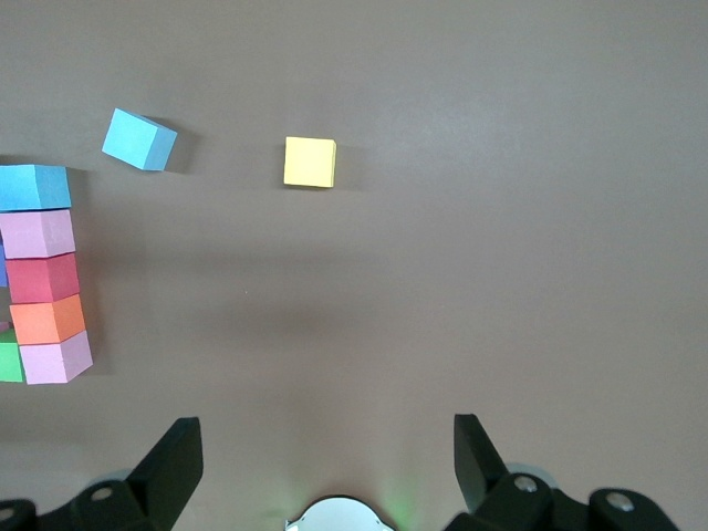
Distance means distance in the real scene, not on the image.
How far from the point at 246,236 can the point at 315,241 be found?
0.104m

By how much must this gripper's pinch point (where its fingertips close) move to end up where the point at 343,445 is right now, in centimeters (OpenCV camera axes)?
(-1.1, 23.1, 53.4)

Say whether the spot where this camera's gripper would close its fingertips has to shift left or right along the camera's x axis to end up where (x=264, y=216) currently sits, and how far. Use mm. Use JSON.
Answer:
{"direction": "left", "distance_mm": 124}

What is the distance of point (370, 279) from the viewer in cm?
64.3

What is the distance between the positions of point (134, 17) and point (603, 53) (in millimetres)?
641

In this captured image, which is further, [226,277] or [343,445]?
[343,445]

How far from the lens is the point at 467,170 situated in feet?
1.996

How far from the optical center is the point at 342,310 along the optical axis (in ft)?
2.145

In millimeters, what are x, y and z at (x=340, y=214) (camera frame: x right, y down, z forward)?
(-24, -78, 625)

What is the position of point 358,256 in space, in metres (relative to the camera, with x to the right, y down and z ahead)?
(0.004, -0.017, 0.637)

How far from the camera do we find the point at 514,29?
571mm

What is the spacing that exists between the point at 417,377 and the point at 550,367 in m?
0.207

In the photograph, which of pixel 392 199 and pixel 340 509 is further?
pixel 340 509

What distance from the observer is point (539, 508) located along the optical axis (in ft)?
0.314

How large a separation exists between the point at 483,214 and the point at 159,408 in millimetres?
597

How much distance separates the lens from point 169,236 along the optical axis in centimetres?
63.8

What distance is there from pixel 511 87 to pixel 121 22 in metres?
0.544

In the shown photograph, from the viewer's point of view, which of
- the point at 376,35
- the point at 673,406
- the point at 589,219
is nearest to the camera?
the point at 376,35

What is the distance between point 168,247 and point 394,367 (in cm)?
39.1

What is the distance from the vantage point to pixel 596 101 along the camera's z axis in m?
0.586

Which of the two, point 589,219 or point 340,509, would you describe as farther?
point 340,509

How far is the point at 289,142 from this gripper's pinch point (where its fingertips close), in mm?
453

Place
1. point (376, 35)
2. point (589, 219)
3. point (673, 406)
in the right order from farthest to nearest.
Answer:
point (673, 406), point (589, 219), point (376, 35)

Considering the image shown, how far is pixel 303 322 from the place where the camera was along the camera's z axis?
25.94 inches

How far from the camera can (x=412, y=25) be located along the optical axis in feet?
1.883

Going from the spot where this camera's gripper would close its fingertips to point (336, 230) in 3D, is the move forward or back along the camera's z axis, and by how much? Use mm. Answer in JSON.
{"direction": "forward", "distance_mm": 466}

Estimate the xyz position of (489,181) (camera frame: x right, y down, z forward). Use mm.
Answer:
(190, -122, 611)
